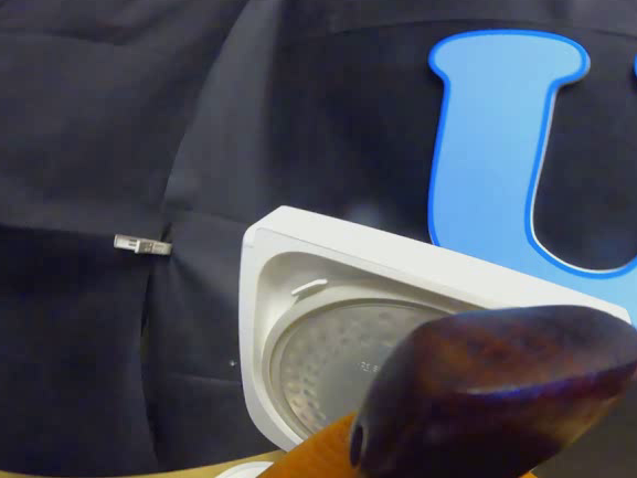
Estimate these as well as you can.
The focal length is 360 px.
The distance between the lens and the wooden spoon at (495, 397) is 0.038 metres.
The surface at (119, 168) sits 0.483 metres from the camera.
The surface at (459, 250) lies at roughly 0.303 metres from the camera.
The surface at (235, 166) and the wooden spoon at (495, 397) are 0.534 metres apart.
The image puts the surface at (193, 61) at a depth of 0.497 metres.
The distance from the camera to the surface at (235, 166) is 0.527 metres.
From where the picture was taken, the surface at (236, 61) is about 0.506 metres away.
A straight line from the surface at (236, 61) to the surface at (219, 177) would be 0.219 metres long.
